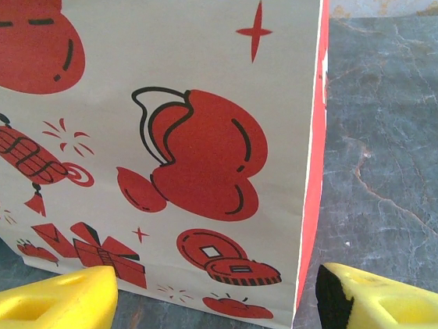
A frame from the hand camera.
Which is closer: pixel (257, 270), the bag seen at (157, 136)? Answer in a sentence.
Looking at pixel (257, 270) and the bag seen at (157, 136), the camera sits closer to the bag seen at (157, 136).
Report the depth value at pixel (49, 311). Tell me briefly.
Looking through the camera, pixel (49, 311) is about 2.5 inches away.
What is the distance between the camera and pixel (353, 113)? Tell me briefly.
The distance from the camera to pixel (353, 113) is 12.8 inches.
